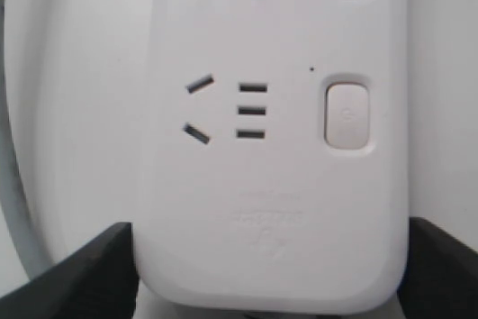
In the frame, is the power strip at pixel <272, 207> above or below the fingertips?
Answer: Above
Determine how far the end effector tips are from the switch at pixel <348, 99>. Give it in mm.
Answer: 50 millimetres
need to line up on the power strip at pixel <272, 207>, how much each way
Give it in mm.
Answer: Right 0 millimetres, up 21 millimetres
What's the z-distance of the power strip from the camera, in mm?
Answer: 109 millimetres
